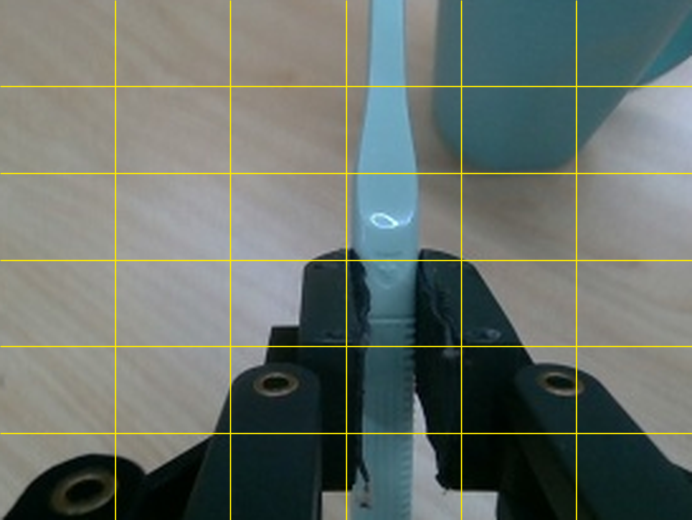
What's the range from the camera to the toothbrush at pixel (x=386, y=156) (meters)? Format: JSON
{"value_m": 0.099}
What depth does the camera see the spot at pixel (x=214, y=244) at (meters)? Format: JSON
{"value_m": 0.229}
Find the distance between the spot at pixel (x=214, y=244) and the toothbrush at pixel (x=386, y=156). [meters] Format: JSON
{"value_m": 0.145}
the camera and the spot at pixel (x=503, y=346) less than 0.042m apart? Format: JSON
{"value": false}
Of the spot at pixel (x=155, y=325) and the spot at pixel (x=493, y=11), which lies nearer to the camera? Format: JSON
{"value": "spot at pixel (x=493, y=11)"}
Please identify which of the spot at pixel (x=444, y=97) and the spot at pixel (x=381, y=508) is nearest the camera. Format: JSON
{"value": "spot at pixel (x=381, y=508)"}
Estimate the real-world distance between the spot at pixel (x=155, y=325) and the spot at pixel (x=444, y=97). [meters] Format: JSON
{"value_m": 0.148}
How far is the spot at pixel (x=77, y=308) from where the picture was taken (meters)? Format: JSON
{"value_m": 0.217}
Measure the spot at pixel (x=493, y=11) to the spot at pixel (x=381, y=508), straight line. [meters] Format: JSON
{"value_m": 0.147}
